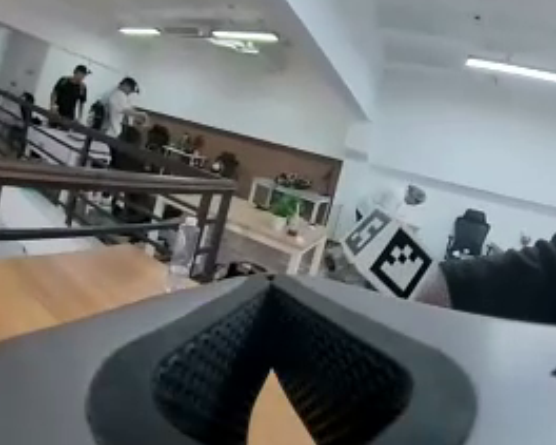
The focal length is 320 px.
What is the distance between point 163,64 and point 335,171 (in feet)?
13.247

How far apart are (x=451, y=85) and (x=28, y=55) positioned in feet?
22.608

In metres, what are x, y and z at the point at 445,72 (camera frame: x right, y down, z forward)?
(2.379, -1.959, 3.782)

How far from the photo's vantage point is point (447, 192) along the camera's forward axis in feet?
13.431

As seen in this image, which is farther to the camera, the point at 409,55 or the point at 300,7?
the point at 409,55

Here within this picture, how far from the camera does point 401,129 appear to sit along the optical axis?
415.9 cm

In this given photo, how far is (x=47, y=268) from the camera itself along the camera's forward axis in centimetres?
77.3

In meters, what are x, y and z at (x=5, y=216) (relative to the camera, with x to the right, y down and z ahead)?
(-2.224, 0.092, 2.211)

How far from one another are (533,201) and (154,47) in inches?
280.26

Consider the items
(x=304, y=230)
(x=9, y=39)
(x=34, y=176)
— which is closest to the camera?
(x=34, y=176)

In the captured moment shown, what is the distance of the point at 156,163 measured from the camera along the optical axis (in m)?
1.875

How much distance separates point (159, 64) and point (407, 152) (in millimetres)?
4971

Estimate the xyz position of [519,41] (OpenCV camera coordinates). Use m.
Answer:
(2.805, -1.861, 2.697)

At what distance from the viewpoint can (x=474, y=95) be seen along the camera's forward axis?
12.102ft

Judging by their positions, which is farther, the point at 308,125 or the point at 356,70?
the point at 308,125

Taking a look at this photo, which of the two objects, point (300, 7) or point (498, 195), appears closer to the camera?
point (300, 7)

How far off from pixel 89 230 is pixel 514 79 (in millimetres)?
4922

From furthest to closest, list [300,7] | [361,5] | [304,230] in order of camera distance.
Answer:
[361,5] > [304,230] > [300,7]

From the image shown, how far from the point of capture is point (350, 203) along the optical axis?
4.664 m

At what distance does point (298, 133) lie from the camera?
482.5 centimetres

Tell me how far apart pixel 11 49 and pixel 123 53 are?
2200 mm

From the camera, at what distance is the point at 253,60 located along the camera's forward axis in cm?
487.7

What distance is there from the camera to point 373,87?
3.879m
